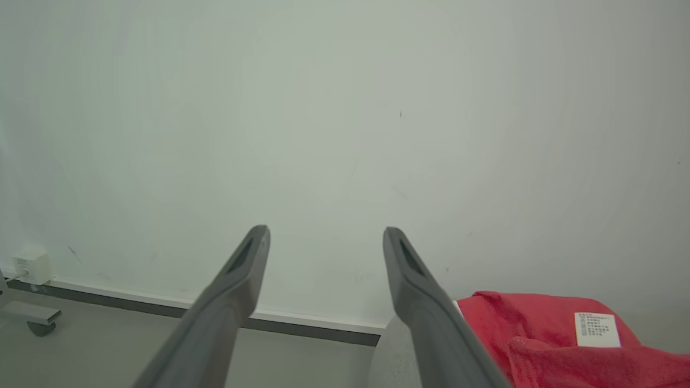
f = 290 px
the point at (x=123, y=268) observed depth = 76.8 centimeters
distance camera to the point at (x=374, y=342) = 74.4 centimeters
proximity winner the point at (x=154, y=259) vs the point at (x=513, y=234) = the point at (x=513, y=234)
